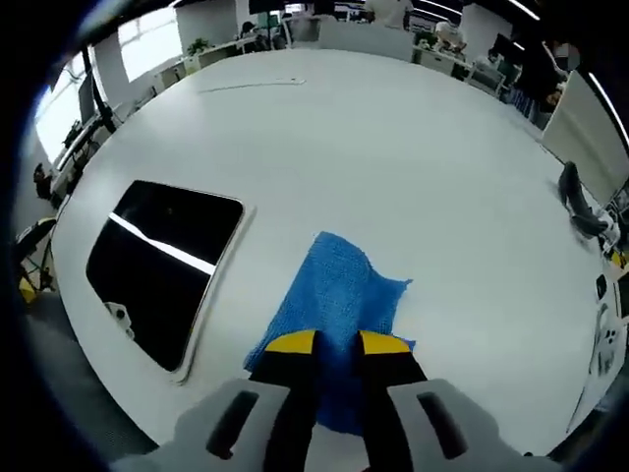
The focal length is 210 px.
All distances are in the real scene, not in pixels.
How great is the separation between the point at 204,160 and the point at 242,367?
0.23 metres

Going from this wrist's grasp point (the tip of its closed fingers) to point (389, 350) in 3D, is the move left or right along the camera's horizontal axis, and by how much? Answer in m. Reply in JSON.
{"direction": "right", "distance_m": 0.018}

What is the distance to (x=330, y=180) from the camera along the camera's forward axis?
197 millimetres

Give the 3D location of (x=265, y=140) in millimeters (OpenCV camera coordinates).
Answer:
(-78, -126, 232)

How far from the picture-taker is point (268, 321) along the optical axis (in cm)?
13.0

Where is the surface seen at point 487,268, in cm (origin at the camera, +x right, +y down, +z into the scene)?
(15.5, 2.8, 15.4)

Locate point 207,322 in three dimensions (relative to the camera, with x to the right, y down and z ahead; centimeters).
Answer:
(-8.8, 6.1, 12.4)

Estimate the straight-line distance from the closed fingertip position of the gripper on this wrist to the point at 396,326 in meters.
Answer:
0.04

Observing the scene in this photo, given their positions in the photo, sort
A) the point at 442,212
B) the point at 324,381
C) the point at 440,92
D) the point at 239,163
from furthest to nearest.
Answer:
the point at 440,92 > the point at 239,163 > the point at 442,212 > the point at 324,381

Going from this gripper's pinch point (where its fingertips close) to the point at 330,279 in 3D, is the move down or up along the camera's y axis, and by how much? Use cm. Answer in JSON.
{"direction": "up", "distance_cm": 3.3}

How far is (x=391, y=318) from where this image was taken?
0.12 metres

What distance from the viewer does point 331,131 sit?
0.800 ft

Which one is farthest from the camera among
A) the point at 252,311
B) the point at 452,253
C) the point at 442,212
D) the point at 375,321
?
the point at 442,212

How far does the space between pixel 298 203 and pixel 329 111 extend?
0.630ft

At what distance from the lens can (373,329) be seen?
111 millimetres

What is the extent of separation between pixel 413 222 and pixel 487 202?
0.422ft

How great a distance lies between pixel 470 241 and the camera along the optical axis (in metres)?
0.17

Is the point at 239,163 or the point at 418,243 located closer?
the point at 418,243

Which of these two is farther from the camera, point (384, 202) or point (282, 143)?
point (282, 143)

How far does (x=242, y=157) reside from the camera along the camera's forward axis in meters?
0.21

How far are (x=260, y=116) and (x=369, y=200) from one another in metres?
0.23

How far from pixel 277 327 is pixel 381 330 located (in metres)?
0.06

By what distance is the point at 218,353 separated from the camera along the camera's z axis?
11.6cm

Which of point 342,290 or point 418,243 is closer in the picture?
point 342,290

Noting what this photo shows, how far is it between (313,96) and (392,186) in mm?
250

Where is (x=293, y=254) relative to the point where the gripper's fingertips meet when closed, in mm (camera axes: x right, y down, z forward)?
(-37, -44, 29)

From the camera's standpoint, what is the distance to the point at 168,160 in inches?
8.70
